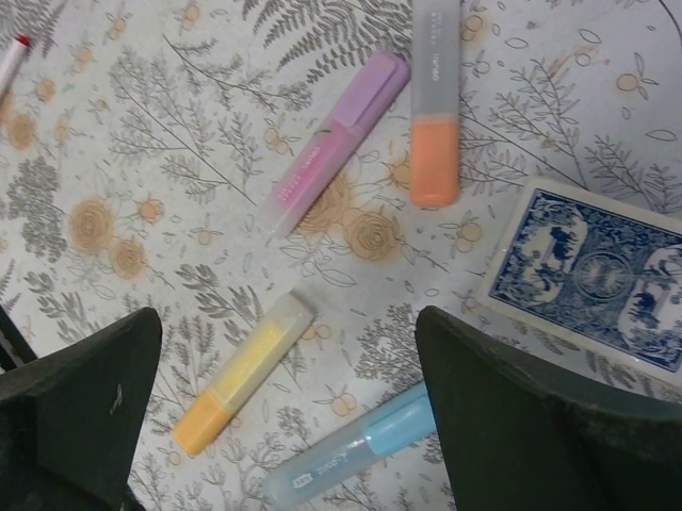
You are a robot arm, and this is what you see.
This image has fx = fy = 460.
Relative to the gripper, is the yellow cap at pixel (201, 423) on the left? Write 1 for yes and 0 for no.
1
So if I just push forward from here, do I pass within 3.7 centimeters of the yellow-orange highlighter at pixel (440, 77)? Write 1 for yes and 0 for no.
0
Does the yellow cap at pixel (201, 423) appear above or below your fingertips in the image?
below
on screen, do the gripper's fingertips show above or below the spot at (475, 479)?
above
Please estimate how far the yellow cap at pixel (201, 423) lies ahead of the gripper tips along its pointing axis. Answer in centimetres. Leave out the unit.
2.1
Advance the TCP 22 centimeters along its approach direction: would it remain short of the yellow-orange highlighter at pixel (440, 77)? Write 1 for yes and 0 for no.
0
